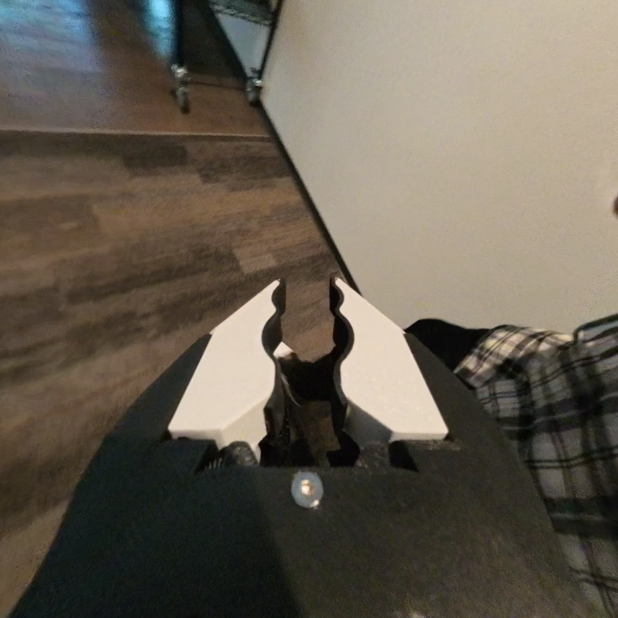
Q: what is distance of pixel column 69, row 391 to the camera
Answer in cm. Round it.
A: 81
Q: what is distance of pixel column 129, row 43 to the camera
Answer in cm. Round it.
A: 132
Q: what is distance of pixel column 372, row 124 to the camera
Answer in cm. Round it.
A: 103
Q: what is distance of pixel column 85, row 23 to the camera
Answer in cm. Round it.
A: 124
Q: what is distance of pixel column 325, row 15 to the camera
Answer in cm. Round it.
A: 103
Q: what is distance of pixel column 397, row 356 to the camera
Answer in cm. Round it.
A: 8
